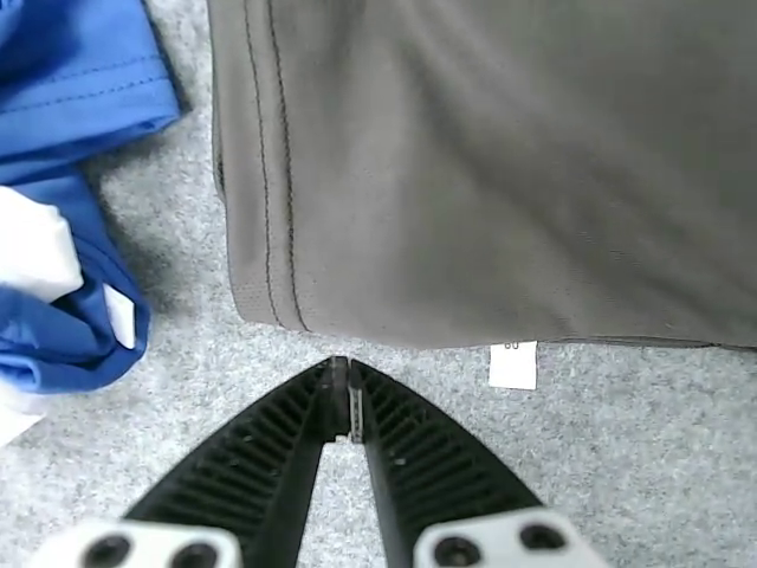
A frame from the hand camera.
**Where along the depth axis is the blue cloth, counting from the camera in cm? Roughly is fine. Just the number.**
14

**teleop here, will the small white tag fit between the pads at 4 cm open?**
Yes.

